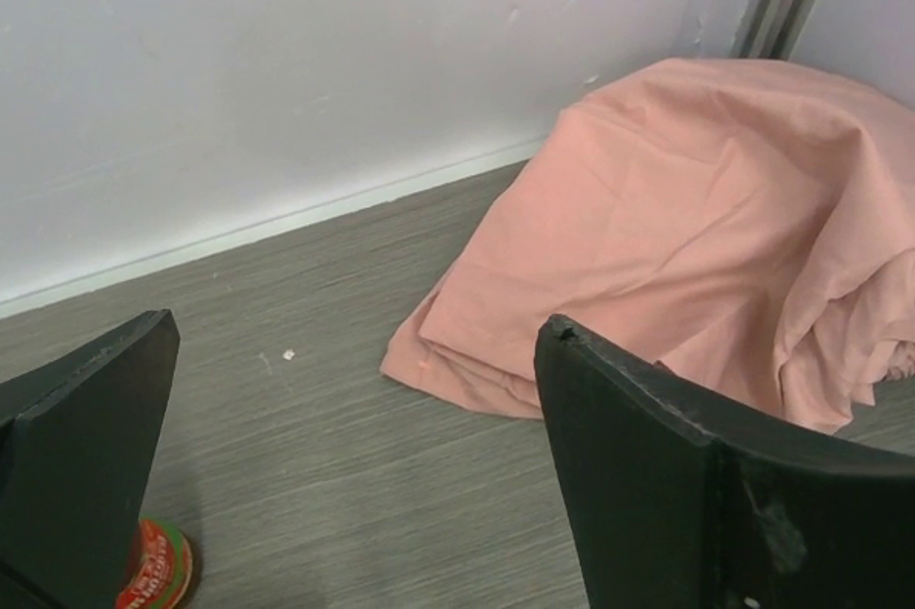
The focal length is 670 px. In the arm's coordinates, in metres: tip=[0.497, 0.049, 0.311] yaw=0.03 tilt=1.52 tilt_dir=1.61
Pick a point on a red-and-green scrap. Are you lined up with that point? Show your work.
Red-and-green scrap: at (156, 571)
Where the gripper would land if lowered vertically: (449, 578)
Error right in the picture ≈ -0.150 m
Error up in the picture ≈ -0.002 m
Picture right, in the arm's axes = (cos(yaw), sin(yaw)) = (cos(0.03), sin(0.03)) = (1.000, 0.030)
Picture up, in the arm's axes = (-sin(yaw), cos(yaw)) = (-0.030, 1.000)
Move = error right · picture right + error up · picture up = -0.150 · (1.000, 0.030) + (-0.002) · (-0.030, 1.000) = (-0.150, -0.006) m
Target = tip + move = (0.497, 0.049) + (-0.150, -0.006) = (0.347, 0.043) m
Distance to move = √((-0.150)² + (-0.006)²) = 0.150 m
Lined up (within 0.02 m)? 0.150 ≥ 0.02, so no
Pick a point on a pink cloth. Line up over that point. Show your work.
Pink cloth: at (734, 225)
Where the gripper would land if lowered vertically: (449, 578)
Error right in the picture ≈ 0.184 m
Error up in the picture ≈ 0.164 m
Picture right, in the arm's axes = (cos(yaw), sin(yaw)) = (cos(0.03), sin(0.03)) = (1.000, 0.030)
Picture up, in the arm's axes = (-sin(yaw), cos(yaw)) = (-0.030, 1.000)
Move = error right · picture right + error up · picture up = 0.184 · (1.000, 0.030) + 0.164 · (-0.030, 1.000) = (0.179, 0.170) m
Target = tip + move = (0.497, 0.049) + (0.179, 0.170) = (0.676, 0.219) m
Distance to move = √(0.179² + 0.170²) = 0.247 m
Lined up to begin with (within 0.02 m)? 0.247 ≥ 0.02, so no
